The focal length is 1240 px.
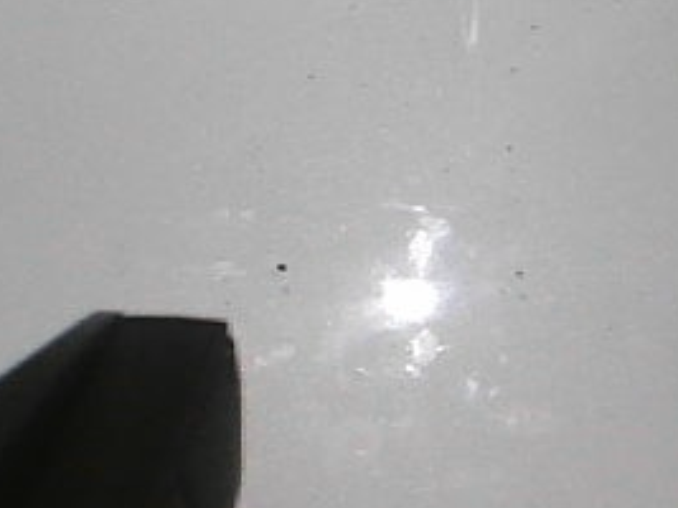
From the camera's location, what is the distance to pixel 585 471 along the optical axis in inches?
14.32

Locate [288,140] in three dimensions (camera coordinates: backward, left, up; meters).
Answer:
(-0.446, 0.018, 0.040)

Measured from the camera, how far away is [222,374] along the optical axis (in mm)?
111

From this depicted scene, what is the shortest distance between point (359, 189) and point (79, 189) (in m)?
0.096

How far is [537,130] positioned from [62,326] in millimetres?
170

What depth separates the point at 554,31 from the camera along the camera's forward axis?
18.11 inches

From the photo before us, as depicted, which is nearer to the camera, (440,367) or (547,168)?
(440,367)

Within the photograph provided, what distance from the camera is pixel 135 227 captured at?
1.427ft

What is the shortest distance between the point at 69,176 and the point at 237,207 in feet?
0.202

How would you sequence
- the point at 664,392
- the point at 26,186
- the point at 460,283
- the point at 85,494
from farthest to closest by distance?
the point at 26,186, the point at 460,283, the point at 664,392, the point at 85,494

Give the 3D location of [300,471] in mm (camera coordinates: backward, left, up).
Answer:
(-377, 10, -63)

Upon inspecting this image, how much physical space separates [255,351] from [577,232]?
0.111m

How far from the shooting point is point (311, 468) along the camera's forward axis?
377 millimetres

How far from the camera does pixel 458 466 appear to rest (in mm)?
371

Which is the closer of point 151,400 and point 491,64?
point 151,400

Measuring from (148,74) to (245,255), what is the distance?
0.093 meters

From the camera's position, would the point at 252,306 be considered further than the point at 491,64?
No

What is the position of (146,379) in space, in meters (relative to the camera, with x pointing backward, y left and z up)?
(-0.107, 0.015, -0.010)

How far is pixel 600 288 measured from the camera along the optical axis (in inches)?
15.59

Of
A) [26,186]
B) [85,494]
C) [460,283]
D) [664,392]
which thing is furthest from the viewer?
[26,186]

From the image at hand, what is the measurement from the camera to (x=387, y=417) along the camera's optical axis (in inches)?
15.04

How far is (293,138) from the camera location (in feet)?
1.466

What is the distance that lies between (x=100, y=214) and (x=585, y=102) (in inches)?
6.80
